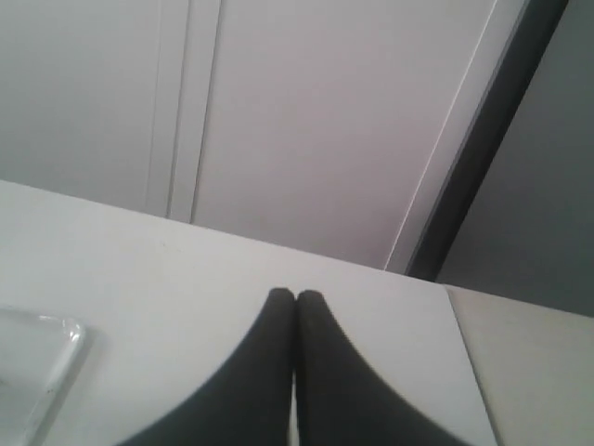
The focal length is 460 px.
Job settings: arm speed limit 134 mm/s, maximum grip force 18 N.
Please tell me whether pixel (470, 357) or pixel (120, 32) is farther from the camera.
Answer:
pixel (120, 32)
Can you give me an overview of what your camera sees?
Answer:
A pale, flat work surface fills much of the view, with part of a light-coloured tray showing at the left edge. Behind it stand pale wall panels with vertical seams, plus a dark upright strip and a greyer panel to the right. A dark gripper reaches in from the bottom.
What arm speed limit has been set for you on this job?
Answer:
134 mm/s
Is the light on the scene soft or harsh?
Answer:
The light is soft and fairly even, with no harsh shadows on the work surface.
Along the viewing direction, how far away is the wall panels located at (306, 130)? Give it in centimetres. A rough figure will do.
Answer:
110 centimetres
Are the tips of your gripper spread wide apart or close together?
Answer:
They are close together, with only a narrow gap between them.
